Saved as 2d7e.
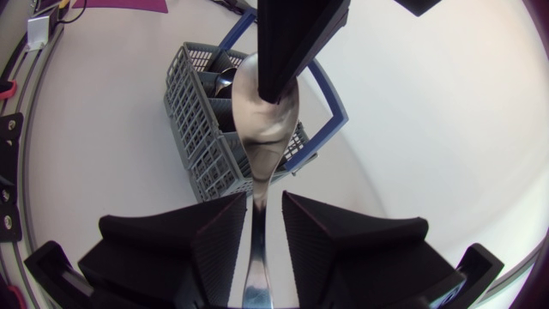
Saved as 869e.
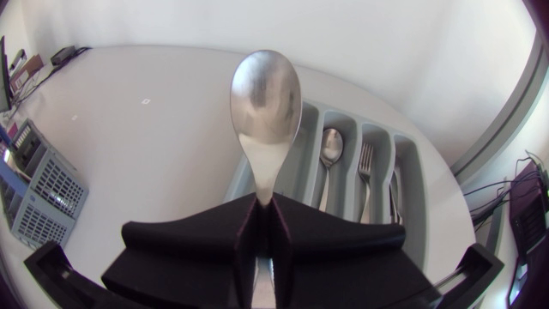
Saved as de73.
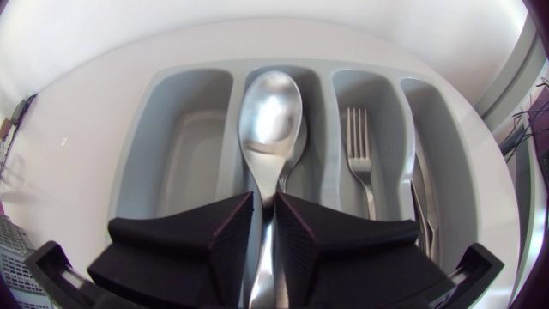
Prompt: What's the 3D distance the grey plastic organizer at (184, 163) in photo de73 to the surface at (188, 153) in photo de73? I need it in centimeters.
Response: 1.1

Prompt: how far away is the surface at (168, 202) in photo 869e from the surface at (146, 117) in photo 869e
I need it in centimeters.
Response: 19.1

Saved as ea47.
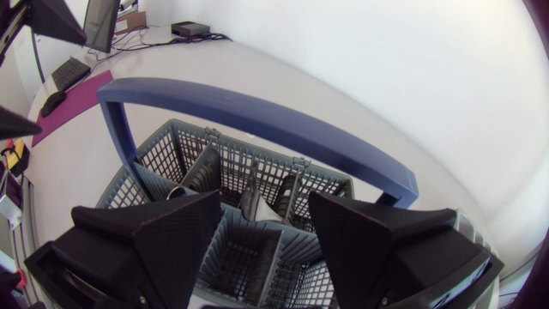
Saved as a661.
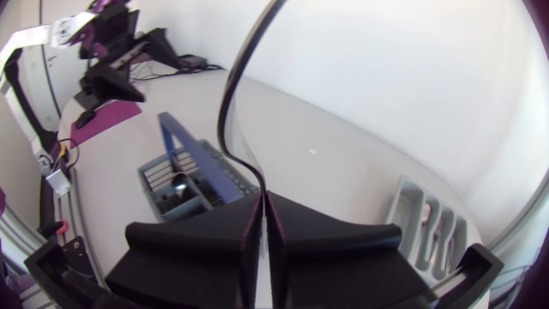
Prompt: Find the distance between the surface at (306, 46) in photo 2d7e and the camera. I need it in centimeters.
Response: 8.5

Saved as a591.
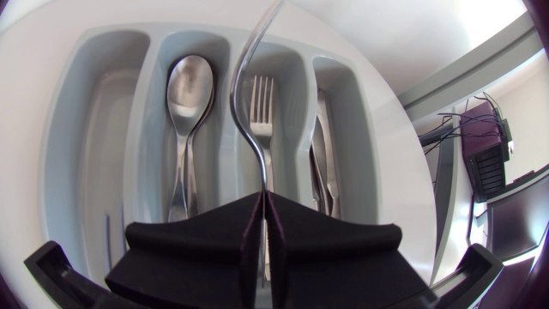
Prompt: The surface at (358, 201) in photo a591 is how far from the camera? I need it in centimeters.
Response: 16.9

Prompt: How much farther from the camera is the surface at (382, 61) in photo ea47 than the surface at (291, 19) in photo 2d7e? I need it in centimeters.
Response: 38.1

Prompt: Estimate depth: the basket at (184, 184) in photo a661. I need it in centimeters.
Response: 29.7

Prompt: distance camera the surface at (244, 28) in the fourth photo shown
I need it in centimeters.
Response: 74.7

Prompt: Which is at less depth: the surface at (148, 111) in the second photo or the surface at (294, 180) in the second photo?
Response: surface at (294, 180) in the second photo

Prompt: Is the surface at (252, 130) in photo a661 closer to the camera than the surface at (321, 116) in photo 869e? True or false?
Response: False

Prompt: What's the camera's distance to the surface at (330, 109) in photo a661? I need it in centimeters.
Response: 76.7

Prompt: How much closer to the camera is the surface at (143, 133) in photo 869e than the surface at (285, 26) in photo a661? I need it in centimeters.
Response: 41.1

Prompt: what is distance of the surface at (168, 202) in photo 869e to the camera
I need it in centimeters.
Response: 23.7

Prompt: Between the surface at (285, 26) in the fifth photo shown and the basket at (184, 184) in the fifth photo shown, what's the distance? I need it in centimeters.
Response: 73.7

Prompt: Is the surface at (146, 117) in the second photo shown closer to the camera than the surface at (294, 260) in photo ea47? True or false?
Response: False

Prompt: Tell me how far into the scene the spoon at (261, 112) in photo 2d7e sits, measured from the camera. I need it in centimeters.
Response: 10.7

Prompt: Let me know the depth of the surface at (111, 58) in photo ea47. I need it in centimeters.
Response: 60.4

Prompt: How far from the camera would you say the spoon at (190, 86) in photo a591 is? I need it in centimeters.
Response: 15.2

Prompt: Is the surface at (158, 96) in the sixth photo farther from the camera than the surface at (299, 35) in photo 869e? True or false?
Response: False

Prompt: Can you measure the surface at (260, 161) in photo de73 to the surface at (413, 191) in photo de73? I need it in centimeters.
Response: 14.1

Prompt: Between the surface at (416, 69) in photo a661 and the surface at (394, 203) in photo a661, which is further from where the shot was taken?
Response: surface at (416, 69) in photo a661

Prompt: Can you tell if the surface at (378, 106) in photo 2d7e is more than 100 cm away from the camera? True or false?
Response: False

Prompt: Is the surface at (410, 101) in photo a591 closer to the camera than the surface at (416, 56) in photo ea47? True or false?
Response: True

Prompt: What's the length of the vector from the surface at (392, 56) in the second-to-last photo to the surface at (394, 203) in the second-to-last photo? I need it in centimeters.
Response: 47.0

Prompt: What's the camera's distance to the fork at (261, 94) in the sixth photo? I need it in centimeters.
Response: 18.6

